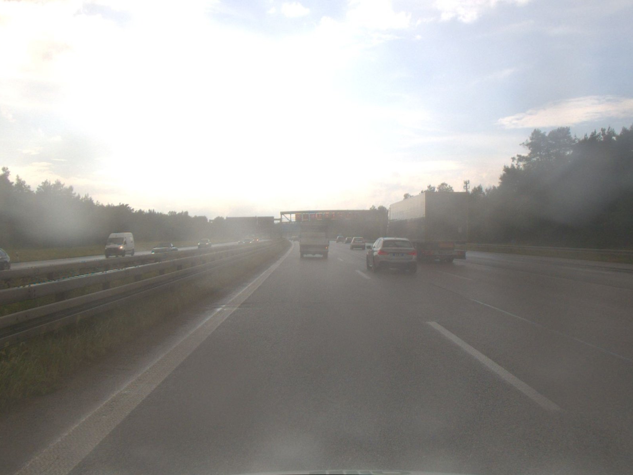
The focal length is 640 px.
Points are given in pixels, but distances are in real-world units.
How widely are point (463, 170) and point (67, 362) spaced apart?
103ft

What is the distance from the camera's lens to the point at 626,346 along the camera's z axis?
8.56 meters

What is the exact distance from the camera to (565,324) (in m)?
10.6

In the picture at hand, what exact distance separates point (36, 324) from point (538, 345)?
20.4 feet

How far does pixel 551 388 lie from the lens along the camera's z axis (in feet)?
20.1

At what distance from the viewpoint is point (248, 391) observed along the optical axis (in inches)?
236

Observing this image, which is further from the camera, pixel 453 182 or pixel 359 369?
pixel 453 182

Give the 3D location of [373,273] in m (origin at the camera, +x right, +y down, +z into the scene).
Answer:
(2.27, 1.36, 25.41)

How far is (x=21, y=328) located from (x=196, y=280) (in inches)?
414

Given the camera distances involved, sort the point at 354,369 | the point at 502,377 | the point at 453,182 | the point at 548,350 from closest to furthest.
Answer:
the point at 502,377
the point at 354,369
the point at 548,350
the point at 453,182

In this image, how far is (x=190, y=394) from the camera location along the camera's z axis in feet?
19.5

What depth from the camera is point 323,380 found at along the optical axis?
6.50m

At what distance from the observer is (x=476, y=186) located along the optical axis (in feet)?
118

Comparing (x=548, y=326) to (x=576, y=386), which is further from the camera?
(x=548, y=326)

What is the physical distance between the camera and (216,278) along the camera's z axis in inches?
736

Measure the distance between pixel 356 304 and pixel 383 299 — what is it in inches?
51.3

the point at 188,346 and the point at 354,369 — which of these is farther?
the point at 188,346

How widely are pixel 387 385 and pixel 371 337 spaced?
275 cm

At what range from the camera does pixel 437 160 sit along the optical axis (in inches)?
1417

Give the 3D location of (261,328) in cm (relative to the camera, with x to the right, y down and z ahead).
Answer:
(-86, 137, 1005)

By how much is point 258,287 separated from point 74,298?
33.4ft

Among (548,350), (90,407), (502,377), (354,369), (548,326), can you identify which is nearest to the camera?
(90,407)

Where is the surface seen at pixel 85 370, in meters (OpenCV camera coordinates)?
(-2.48, 1.36, 6.89)
